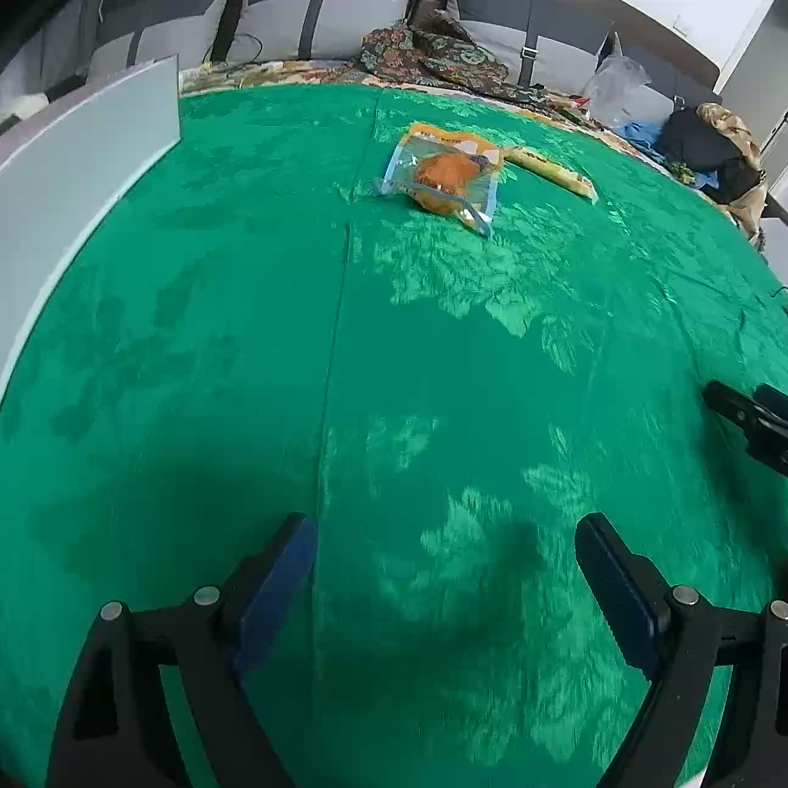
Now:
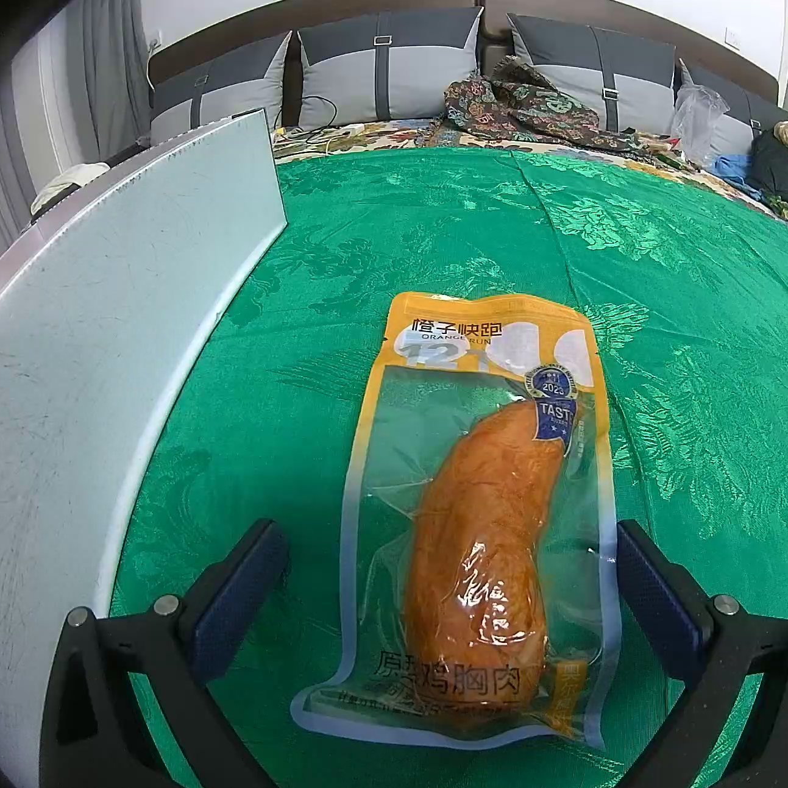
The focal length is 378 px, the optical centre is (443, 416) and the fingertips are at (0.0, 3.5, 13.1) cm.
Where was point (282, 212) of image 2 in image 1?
[178, 131]
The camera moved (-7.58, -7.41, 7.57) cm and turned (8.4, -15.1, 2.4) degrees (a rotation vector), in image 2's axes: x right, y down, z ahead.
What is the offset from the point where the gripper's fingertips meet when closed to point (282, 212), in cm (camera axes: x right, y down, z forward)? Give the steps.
In image 1: (178, 131)
Lens distortion: too large to triangulate
Estimated depth ~ 23.6 cm
Right of the camera ~ -12.2 cm
Down from the camera ~ -15.4 cm
From the fingertips = (right, down, depth) - fingertips = (-12.2, -15.4, 23.6) - (0.0, 3.5, 13.1) = (-12.2, -18.9, 10.5) cm
Between the fingers? no
